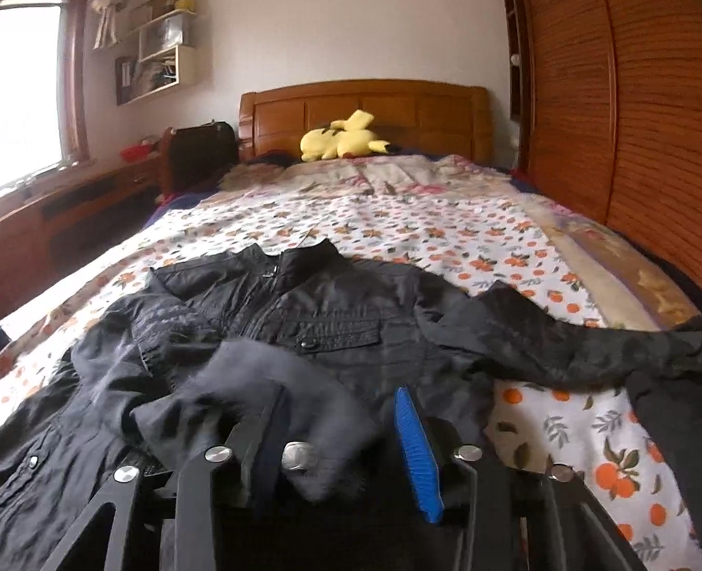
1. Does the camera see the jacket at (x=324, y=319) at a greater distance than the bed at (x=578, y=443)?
Yes
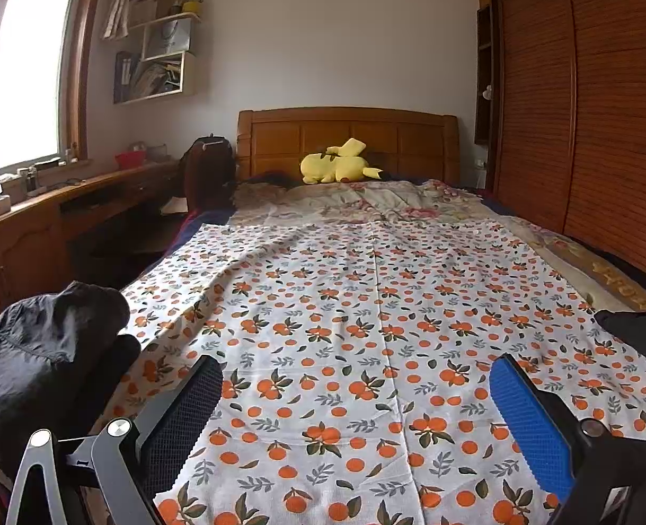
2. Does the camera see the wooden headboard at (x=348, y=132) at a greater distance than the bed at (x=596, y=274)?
Yes
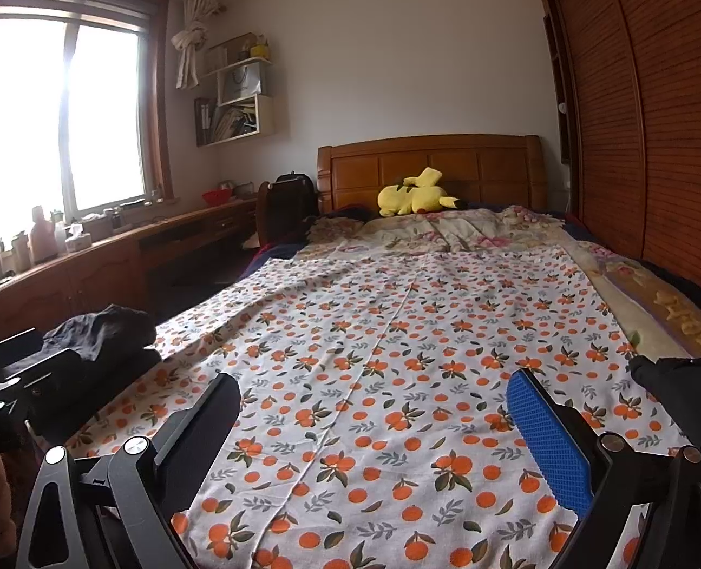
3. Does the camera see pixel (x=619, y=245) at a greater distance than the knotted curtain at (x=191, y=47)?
No
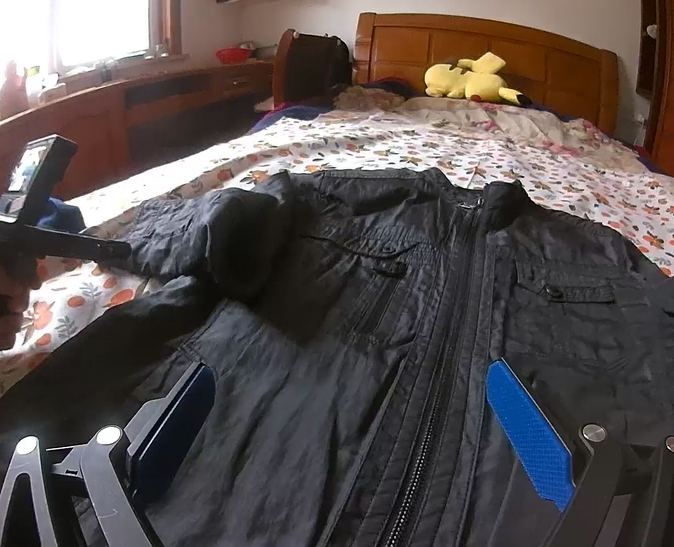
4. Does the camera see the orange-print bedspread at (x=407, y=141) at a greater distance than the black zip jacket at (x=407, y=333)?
Yes
